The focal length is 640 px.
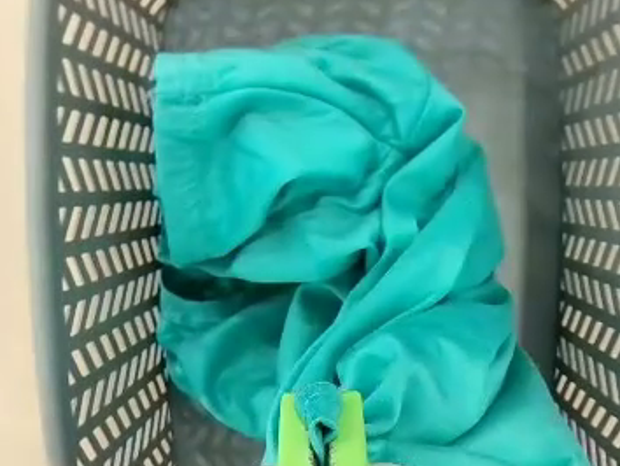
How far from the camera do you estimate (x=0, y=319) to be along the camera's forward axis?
33.4 cm

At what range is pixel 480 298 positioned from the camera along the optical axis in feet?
0.792

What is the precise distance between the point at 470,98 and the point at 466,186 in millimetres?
86

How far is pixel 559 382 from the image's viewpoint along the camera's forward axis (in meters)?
0.301

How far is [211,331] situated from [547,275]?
16.8cm

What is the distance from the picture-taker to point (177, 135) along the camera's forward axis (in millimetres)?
216

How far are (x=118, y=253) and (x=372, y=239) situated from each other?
10.4 centimetres

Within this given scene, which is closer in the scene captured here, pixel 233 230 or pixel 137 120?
pixel 233 230

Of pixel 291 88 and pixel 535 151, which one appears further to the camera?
pixel 535 151

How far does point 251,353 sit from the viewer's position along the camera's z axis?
0.273 metres

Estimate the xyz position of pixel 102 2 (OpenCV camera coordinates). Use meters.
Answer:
(-0.083, -0.093, 0.236)

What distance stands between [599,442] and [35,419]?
29.8 cm

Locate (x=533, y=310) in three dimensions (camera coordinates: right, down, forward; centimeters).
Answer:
(11.4, 4.0, 31.2)

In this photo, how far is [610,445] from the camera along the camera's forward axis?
0.234m

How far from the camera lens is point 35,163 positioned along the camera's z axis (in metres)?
0.196

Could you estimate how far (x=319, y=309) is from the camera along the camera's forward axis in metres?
0.242

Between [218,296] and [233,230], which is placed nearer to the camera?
[233,230]
